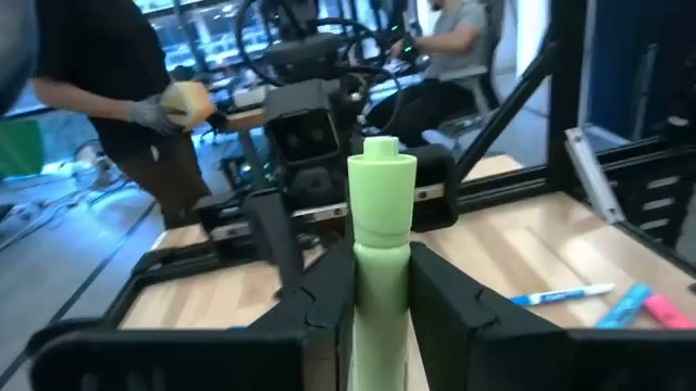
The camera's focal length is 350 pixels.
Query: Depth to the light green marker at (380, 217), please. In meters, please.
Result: The camera is 0.090 m from the light green marker at (380, 217).
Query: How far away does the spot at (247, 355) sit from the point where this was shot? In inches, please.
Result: Looks like 1.4 in.
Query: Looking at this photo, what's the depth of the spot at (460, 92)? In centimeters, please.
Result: That's 208.2 cm.
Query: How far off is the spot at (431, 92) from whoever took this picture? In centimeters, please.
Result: It's about 209.3 cm away.
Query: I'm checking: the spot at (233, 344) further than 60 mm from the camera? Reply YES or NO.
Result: NO
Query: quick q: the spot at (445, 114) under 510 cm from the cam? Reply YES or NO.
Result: YES
